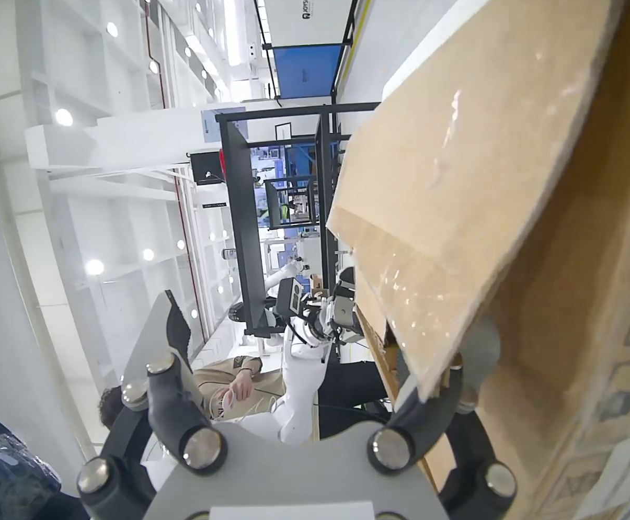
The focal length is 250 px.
- Do you think the spot at pixel column 111, row 151 or the spot at pixel column 248, row 203 is closer to the camera? Format: JSON
- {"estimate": "spot at pixel column 248, row 203"}
- camera to the spot at pixel column 118, row 153 distance pls
Measure in centimetres. Format: JSON
- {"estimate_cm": 345.0}
- How far does the camera sit from the spot at pixel column 345, row 388, in centimetres? Format: JSON
- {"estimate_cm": 89.0}
- Say whether the spot at pixel column 353, row 388 sits closer to the lens than the spot at pixel column 283, row 303 does. Format: JSON
- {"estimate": false}
- what is distance of the spot at pixel column 193, row 114 to the camera
Measure in centimetres. Format: JSON
- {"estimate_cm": 327.3}
